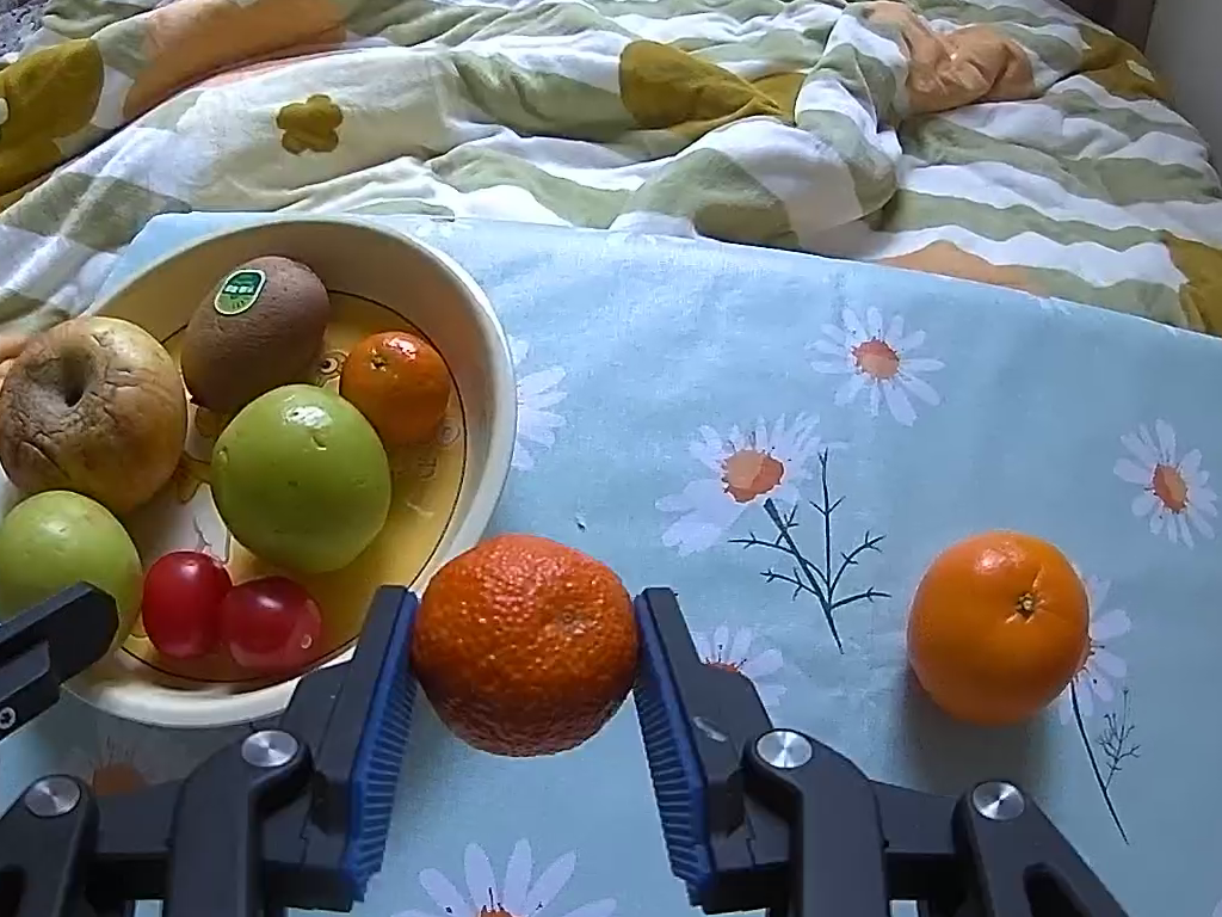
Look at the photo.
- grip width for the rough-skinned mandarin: 3 cm
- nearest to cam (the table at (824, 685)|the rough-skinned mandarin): the rough-skinned mandarin
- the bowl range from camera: 23 cm
